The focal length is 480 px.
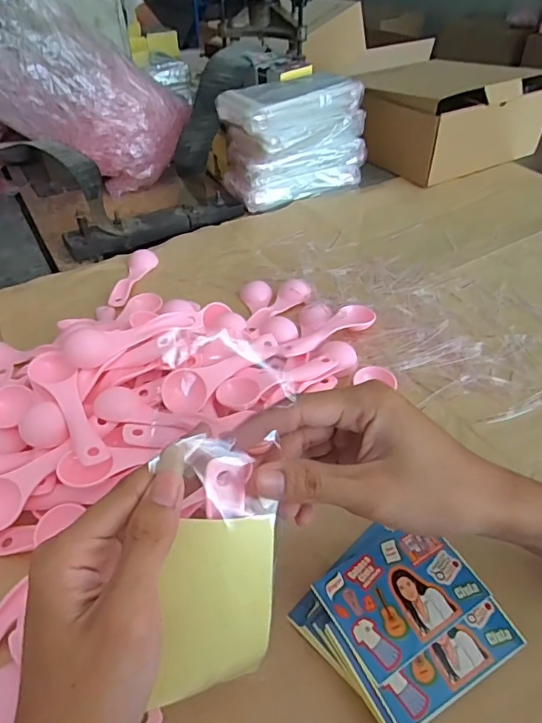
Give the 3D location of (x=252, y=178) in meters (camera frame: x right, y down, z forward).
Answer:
(-0.026, -0.259, 0.684)

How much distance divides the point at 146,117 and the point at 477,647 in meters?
0.712

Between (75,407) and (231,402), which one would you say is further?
(231,402)

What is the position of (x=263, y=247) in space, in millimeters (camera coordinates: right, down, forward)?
(-9, -143, 609)

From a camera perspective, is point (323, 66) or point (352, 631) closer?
point (352, 631)

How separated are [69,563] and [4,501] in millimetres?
167

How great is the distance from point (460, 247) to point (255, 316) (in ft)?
0.961

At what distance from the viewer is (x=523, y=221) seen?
63.6 cm

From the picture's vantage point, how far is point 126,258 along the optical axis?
0.598m

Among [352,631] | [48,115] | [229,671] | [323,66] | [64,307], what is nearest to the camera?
[229,671]

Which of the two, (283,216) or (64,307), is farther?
(283,216)

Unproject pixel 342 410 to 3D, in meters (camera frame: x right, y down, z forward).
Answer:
(0.036, 0.025, 0.243)

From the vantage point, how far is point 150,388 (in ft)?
1.309

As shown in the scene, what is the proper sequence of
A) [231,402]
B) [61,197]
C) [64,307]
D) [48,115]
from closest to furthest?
[231,402], [64,307], [48,115], [61,197]

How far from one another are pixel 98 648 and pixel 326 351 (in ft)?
1.023

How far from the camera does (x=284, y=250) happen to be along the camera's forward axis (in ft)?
1.982

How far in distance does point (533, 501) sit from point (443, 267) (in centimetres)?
36.6

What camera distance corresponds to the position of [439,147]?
75.1cm

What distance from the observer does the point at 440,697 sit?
25.1 cm

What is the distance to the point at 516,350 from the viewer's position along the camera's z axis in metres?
0.456

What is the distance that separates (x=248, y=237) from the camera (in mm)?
625

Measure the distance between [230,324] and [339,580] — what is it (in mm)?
252

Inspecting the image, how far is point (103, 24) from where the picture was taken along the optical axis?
27.74 inches
